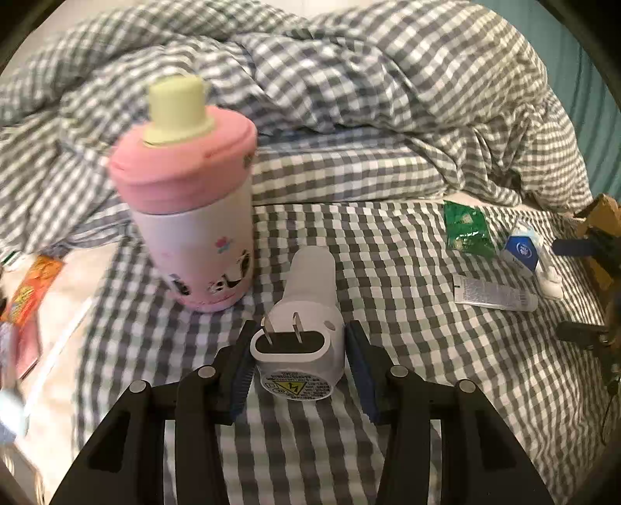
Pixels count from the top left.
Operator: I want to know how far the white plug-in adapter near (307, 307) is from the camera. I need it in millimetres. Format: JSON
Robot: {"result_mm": 112}
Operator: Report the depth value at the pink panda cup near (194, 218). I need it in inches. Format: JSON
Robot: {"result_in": 4.2}
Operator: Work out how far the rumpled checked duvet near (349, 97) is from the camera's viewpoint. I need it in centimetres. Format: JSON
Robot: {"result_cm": 16.3}
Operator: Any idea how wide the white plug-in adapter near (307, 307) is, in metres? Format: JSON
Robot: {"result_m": 0.040}
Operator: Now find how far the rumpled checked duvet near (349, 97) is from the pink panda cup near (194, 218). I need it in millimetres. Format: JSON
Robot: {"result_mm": 162}
